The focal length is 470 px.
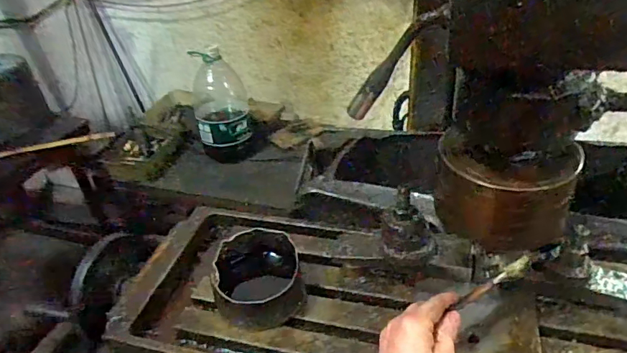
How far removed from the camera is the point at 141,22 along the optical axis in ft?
6.90

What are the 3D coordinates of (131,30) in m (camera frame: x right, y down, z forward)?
(-0.814, -0.650, 2.105)

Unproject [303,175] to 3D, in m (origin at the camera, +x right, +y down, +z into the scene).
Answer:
(-0.018, -0.001, 0.832)

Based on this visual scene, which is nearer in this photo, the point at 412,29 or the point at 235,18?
the point at 412,29

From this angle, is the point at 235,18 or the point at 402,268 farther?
the point at 235,18

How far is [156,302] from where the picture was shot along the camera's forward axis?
613mm

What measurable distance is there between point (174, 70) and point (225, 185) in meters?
0.91

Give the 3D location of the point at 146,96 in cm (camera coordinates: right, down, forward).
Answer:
(-79.1, -37.8, 223.4)

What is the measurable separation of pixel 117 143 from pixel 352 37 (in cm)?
91.2

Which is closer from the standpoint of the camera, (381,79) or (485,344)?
(381,79)

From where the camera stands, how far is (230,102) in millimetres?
1624

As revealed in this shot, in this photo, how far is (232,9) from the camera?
186.1 cm

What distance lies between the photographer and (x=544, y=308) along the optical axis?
523mm

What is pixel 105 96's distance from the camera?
2.14 metres

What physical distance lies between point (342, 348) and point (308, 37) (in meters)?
1.42

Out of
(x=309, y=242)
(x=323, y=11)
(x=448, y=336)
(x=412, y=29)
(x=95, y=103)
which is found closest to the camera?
(x=412, y=29)

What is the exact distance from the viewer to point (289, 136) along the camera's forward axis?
171.0 centimetres

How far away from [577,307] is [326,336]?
28.7 centimetres

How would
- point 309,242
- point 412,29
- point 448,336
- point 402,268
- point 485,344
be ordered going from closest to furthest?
point 412,29 → point 448,336 → point 485,344 → point 402,268 → point 309,242

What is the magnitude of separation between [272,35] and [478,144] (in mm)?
1524

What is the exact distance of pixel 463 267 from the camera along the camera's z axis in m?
0.54

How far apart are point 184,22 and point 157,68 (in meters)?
0.32

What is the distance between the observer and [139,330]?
580 mm
